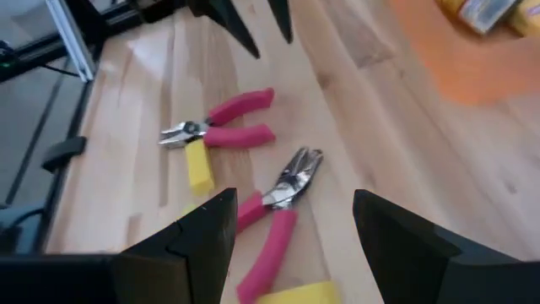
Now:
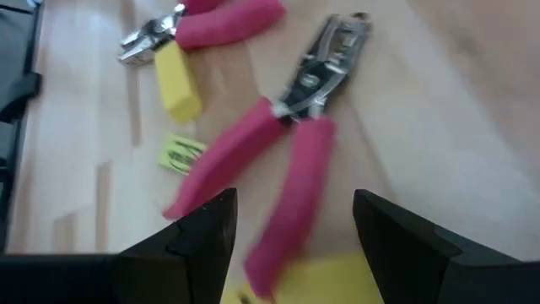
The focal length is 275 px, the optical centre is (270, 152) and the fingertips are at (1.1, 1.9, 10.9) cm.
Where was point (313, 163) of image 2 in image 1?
[282, 235]
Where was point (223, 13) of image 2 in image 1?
[237, 131]
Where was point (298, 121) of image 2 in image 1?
[276, 208]
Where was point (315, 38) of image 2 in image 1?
[290, 160]
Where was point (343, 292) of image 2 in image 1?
out of view
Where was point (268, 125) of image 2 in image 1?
[258, 208]
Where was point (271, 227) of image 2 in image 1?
[253, 270]
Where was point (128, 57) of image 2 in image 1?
[165, 143]
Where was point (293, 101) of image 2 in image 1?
[274, 196]
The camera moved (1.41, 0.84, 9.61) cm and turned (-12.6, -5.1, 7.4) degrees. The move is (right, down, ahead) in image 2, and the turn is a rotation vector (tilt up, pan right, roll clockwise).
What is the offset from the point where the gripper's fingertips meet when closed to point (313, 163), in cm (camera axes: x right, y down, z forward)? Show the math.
In image 1: (282, 235)
Lens distortion: small
Corrected for the turn = (282, 235) rotated by (12.6, 5.1, -7.4) degrees = (312, 169)
Parallax in y = 169 - 163 = 6 px, too small to triangulate
Depth by eye: about 11.4 cm
Right of the camera = (x - centre x) * depth / focal length = (313 - 270) * 11.4 / 275 = 1.8 cm
Down from the camera = (y - centre y) * depth / focal length = (163 - 152) * 11.4 / 275 = 0.5 cm
From the fingertips = (right, down, depth) - fingertips = (1.8, 0.5, 11.4) - (1.1, 1.9, 10.9) = (0.7, -1.4, 0.5) cm
Would closing now pinch that exact spot? maybe
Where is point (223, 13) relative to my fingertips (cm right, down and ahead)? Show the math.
In image 1: (237, 131)
Lens distortion: small
Corrected for the turn = (237, 131) rotated by (12.6, 5.1, -7.4) degrees = (254, 72)
Parallax in y = 72 - 13 = 59 px
Pixels from centre = 72 - 152 = -80 px
Depth = (focal length * move down - pixels from centre * move ahead) / parallax = (275 * 0.84 - (-80) * 9.61) / 59 = (231 - (-768.8)) / 59 = 999.8 / 59 = 16.9 cm
Right of the camera: about -3.0 cm
Down from the camera: about -8.7 cm
From the fingertips = (right, down, depth) - fingertips = (-3.0, -8.7, 16.9) - (1.1, 1.9, 10.9) = (-4.1, -10.6, 6.0) cm
Would closing now pinch that exact spot? no
